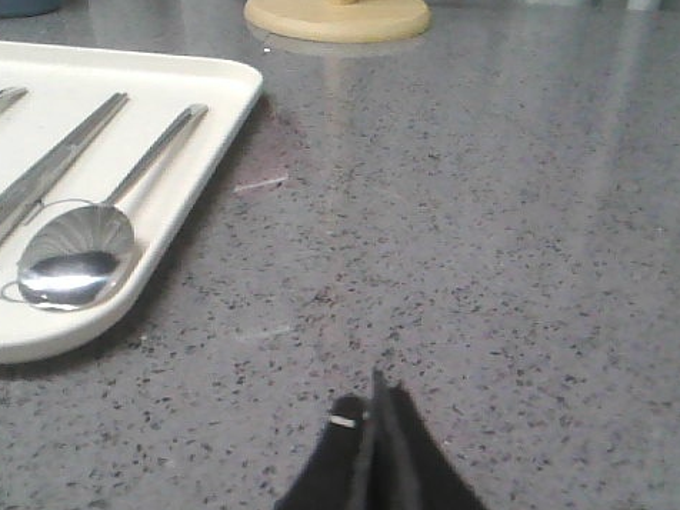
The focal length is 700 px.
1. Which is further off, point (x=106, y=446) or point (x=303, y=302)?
point (x=303, y=302)
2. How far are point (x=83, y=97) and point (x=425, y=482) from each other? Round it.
37 centimetres
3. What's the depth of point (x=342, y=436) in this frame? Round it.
10 centimetres
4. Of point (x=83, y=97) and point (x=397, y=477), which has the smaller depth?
point (x=397, y=477)
